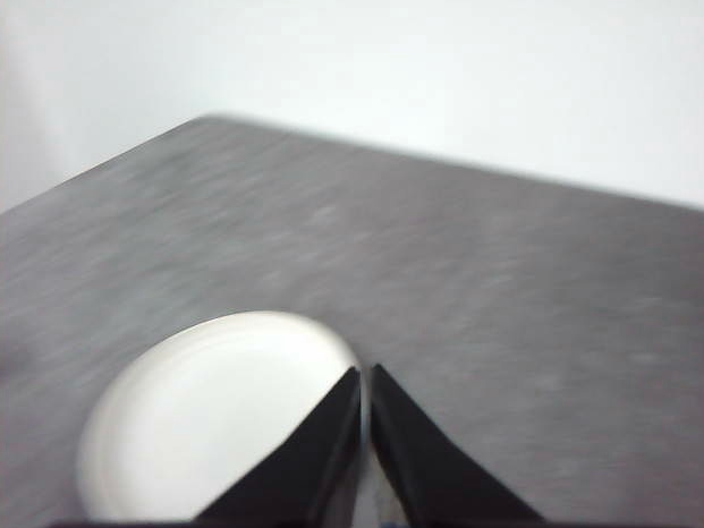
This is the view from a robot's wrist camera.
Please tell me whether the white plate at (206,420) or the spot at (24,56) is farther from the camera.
The spot at (24,56)
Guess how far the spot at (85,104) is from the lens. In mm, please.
1122 millimeters
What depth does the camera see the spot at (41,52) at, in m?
1.075 meters
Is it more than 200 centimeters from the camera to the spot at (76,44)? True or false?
False
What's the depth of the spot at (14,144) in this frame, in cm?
102.7 centimeters
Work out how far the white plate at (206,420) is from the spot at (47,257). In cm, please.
37.5 centimeters
